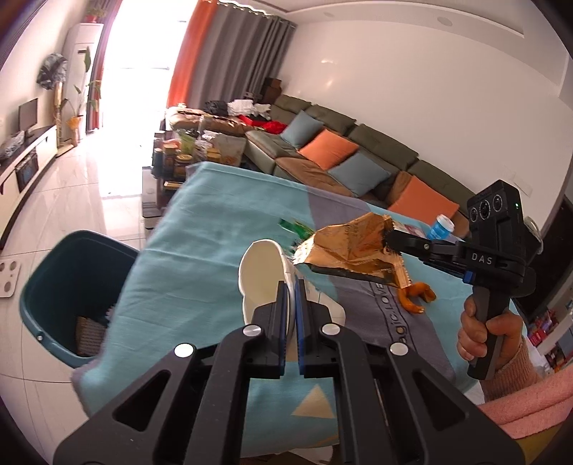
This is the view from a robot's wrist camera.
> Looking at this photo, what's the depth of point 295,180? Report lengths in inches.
58.5 inches
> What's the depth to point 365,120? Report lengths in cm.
182.5 centimeters
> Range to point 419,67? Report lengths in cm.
128.7 centimeters
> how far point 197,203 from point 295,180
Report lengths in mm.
1258 millimeters
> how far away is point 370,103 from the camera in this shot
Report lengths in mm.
1760 millimeters
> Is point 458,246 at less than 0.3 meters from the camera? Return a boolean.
true
